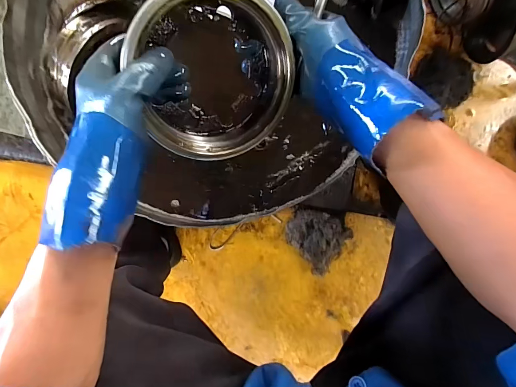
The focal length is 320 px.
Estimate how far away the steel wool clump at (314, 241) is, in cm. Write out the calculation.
Opposite edges: (344, 215), (309, 263)
True size ≈ 15.1 cm
Apparent size = √((344 - 309)² + (263 - 215)²) = 59 px
Distance = focal length · true size / apparent size = 320 · 15.1 / 59 = 81.9 cm
